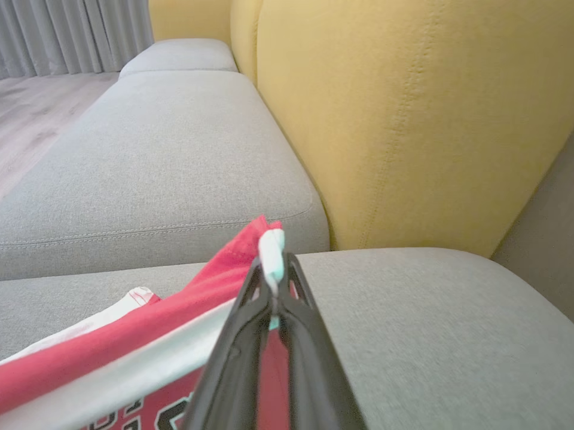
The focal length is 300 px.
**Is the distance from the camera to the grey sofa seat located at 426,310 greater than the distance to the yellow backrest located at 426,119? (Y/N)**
N.

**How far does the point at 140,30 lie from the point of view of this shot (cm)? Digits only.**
288.9

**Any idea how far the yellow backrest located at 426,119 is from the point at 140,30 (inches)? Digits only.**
134.2

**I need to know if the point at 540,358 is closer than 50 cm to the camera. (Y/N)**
Y.

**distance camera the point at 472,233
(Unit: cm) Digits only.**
49.4

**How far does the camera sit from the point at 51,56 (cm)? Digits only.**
279.6

